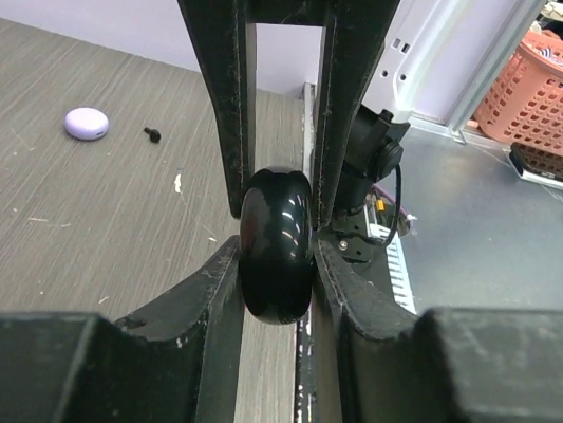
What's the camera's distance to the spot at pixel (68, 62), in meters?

Roughly 0.603 meters.

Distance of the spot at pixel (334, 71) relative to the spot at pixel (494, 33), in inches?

Roughly 28.0 inches in a straight line.

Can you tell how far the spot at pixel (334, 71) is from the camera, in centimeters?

Maybe 11.0 centimeters.

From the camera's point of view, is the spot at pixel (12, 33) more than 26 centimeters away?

yep

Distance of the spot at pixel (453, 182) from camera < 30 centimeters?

nope

